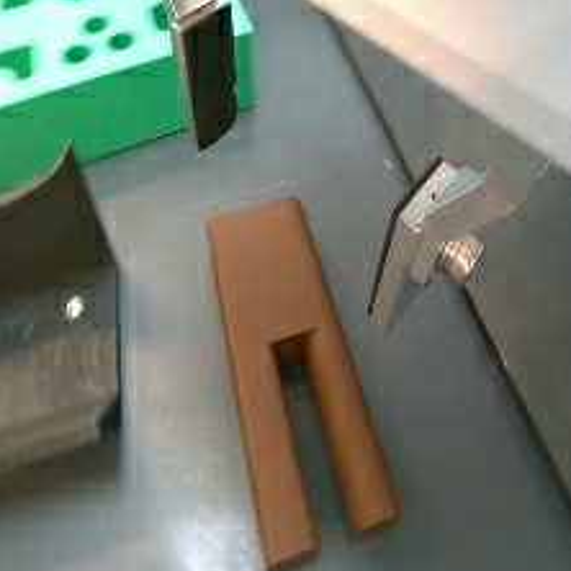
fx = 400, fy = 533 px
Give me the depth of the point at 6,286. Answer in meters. Its depth is about 0.237 m.
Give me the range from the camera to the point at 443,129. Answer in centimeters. Roughly 27.2 cm.
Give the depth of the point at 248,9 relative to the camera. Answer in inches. Close to 16.2 in.
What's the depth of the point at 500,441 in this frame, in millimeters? I'd estimate 207 mm.
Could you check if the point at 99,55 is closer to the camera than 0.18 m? nope
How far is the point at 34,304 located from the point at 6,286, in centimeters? About 2.0 cm, straight-line.
